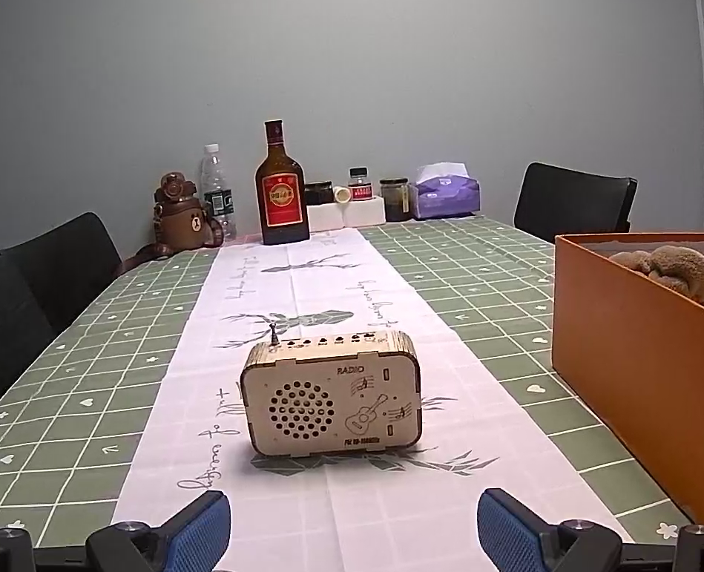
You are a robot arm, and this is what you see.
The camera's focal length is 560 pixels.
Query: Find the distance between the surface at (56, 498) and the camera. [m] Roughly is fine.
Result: 0.33m
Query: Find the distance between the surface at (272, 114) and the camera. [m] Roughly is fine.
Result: 1.24m
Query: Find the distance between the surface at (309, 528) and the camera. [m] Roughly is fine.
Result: 0.29m
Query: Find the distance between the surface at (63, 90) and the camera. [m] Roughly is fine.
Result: 1.15m
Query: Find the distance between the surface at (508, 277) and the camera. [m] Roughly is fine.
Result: 0.76m
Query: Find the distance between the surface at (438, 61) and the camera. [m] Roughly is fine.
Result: 1.27m
